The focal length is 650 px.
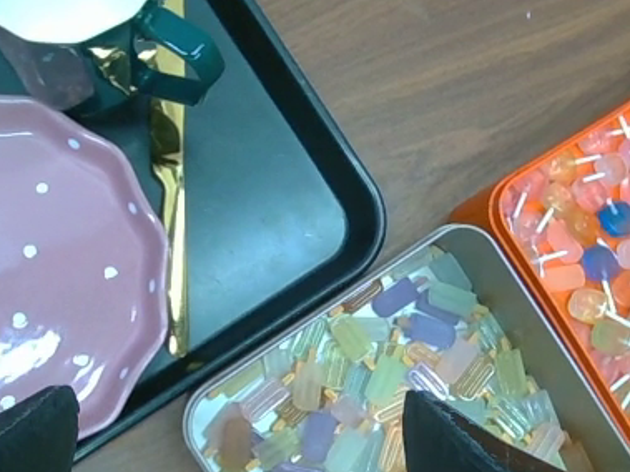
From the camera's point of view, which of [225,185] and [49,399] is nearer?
[49,399]

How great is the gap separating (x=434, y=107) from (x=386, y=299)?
12.5cm

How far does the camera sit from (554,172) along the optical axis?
41.0 cm

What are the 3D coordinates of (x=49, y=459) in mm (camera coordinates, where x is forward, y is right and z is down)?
(122, -53, 44)

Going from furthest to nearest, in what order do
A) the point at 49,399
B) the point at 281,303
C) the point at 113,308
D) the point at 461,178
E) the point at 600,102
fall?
the point at 600,102 → the point at 461,178 → the point at 281,303 → the point at 113,308 → the point at 49,399

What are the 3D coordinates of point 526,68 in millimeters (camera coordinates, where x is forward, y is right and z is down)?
(429, 133, -105)

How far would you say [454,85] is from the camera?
41.6 centimetres

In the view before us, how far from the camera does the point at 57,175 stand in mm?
340

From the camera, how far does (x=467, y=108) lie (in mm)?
415

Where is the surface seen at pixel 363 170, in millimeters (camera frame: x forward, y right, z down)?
(365, 26, -35)

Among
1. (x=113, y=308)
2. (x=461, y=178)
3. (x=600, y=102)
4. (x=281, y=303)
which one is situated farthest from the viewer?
(x=600, y=102)

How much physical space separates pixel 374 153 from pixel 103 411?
0.213 meters

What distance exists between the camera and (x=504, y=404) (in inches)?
14.65

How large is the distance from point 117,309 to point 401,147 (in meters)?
0.193

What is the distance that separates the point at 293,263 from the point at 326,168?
0.058 meters

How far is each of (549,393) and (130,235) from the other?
252mm

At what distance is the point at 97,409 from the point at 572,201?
0.995 feet

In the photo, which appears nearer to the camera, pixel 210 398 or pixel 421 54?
pixel 210 398

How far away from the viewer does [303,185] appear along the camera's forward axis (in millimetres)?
381

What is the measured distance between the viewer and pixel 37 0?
25.5 cm

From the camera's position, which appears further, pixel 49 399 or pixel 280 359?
pixel 280 359

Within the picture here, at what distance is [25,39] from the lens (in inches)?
9.86

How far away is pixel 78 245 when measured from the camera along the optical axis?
33.6 cm
